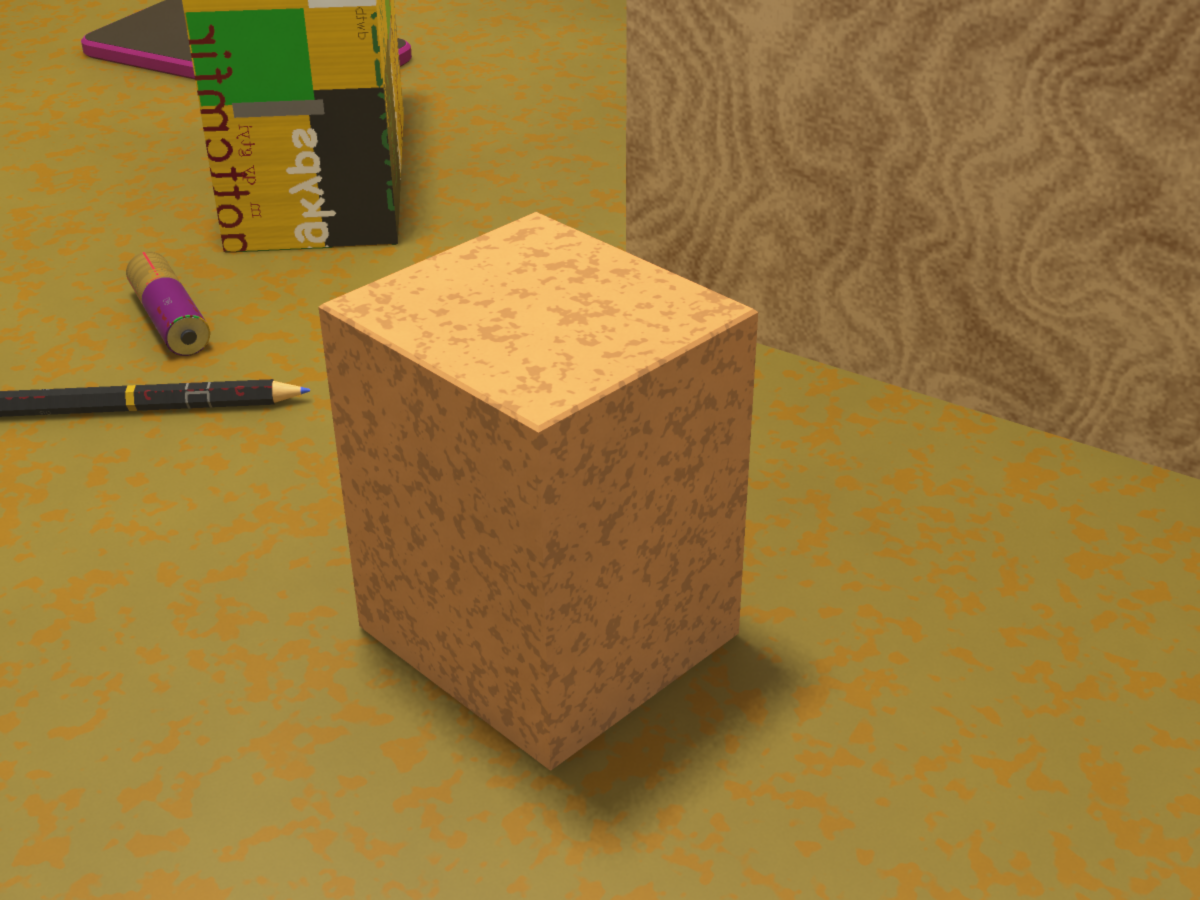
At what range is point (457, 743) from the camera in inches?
13.31

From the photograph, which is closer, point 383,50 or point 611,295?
point 611,295

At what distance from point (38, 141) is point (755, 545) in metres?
0.381

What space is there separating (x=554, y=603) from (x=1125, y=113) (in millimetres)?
198

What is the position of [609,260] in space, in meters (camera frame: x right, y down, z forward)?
(0.002, -0.042, 0.334)

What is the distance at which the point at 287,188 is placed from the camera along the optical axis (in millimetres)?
523

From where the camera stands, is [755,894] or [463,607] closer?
[755,894]

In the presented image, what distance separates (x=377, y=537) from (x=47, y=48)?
18.47 inches

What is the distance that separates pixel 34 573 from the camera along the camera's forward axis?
1.275 ft

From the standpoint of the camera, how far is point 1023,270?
1.371 feet

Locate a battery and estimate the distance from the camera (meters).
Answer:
[168,304], 0.476 meters

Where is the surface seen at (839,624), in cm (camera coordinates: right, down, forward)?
(5.9, 4.3, 37.0)

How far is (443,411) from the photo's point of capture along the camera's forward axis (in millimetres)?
300

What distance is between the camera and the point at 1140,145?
0.383m

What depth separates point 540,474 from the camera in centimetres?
28.5

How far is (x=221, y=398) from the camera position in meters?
0.448

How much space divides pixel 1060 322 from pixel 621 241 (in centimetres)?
17.5

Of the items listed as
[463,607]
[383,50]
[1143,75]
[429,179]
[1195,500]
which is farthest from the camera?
[429,179]
